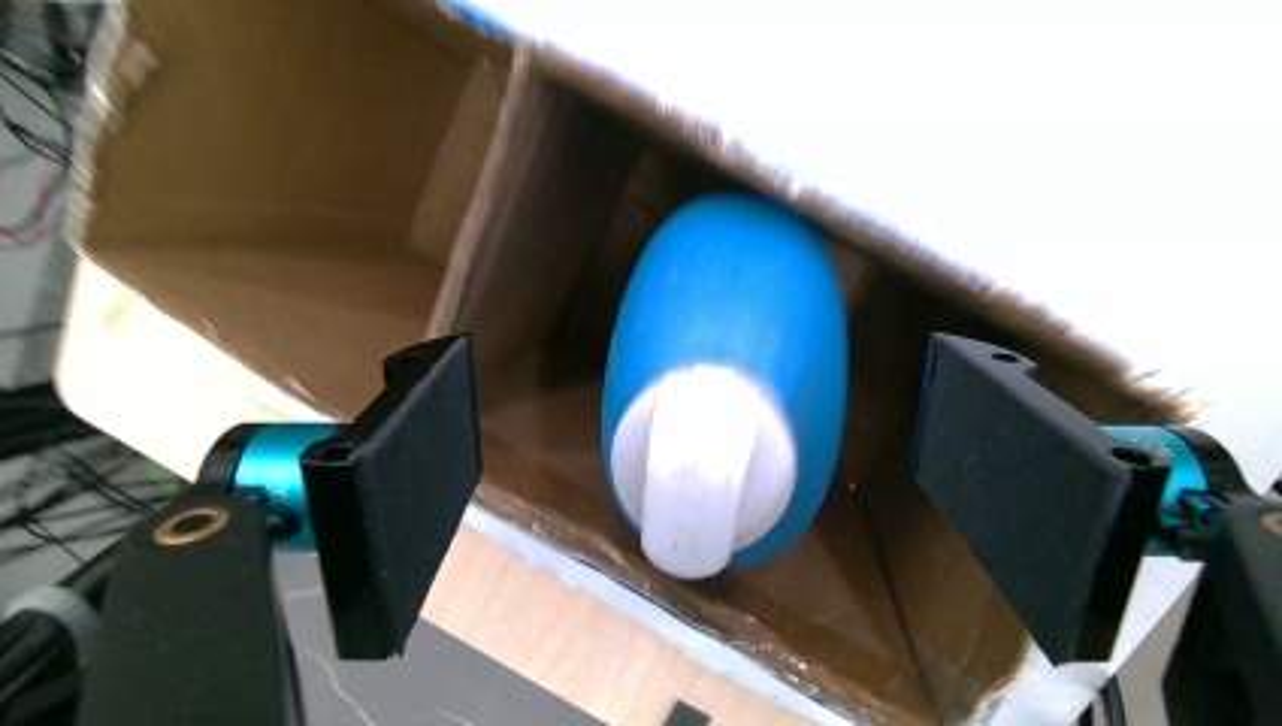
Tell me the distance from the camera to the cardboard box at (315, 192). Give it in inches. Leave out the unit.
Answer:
9.9
